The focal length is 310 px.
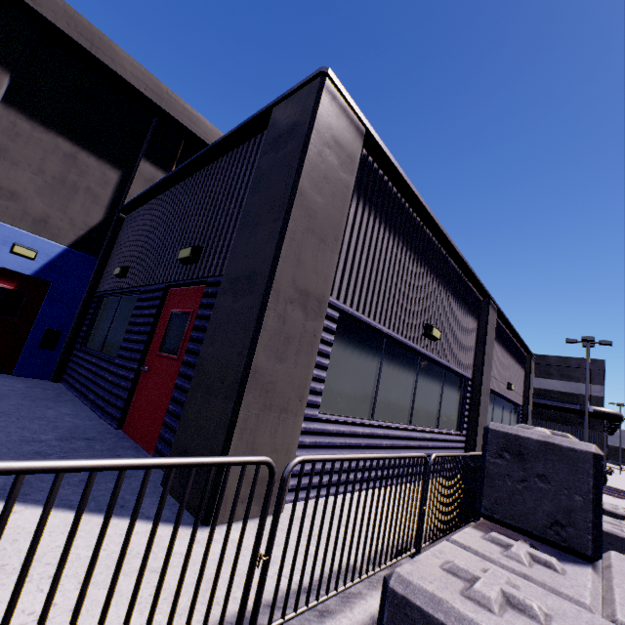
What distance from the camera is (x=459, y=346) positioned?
8.05 metres

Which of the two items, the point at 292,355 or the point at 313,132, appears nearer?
the point at 292,355

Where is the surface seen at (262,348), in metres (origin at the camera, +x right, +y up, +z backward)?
(-0.50, -0.36, -3.13)

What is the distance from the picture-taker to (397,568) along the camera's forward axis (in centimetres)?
192

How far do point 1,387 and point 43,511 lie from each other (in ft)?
25.3

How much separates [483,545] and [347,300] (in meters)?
2.99

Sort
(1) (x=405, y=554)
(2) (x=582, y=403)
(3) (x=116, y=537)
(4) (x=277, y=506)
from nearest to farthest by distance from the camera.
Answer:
(4) (x=277, y=506), (3) (x=116, y=537), (1) (x=405, y=554), (2) (x=582, y=403)

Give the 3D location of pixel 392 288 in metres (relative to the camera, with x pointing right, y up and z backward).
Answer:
(1.39, 0.42, -5.46)

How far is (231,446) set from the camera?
2881mm

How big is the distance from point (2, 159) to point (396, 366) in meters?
10.4

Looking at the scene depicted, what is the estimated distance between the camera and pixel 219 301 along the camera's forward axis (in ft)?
12.2

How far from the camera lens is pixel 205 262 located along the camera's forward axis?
4.80m

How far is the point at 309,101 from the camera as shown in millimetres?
3814

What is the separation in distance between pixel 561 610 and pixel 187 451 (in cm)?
310

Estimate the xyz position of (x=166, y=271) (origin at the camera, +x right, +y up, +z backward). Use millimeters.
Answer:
(-2690, 747, -5758)

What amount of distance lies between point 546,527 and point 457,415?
573 cm

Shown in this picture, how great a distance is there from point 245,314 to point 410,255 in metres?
3.89

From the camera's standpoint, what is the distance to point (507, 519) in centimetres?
313

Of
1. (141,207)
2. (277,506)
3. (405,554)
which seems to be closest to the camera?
(277,506)

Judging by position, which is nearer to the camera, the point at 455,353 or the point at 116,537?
the point at 116,537

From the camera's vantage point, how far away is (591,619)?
184 centimetres

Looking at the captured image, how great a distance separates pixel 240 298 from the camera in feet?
11.3

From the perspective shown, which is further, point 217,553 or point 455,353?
point 455,353
